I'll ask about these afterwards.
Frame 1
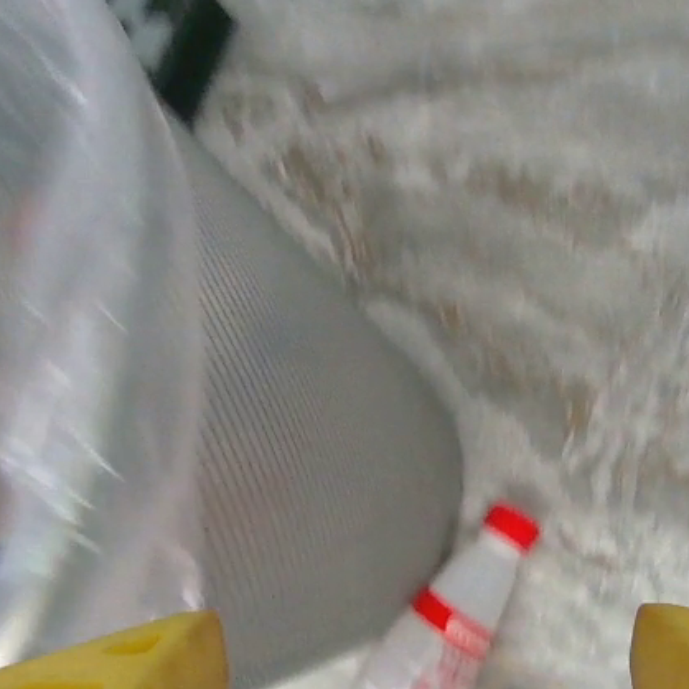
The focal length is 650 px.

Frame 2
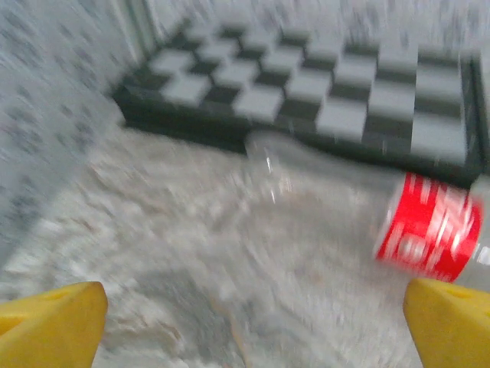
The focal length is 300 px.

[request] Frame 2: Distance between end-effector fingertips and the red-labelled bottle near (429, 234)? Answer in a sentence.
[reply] The red-labelled bottle near (429, 234) is 13.5 cm away.
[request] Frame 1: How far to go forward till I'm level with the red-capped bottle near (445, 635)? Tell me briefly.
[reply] About 17.0 cm along the axis.
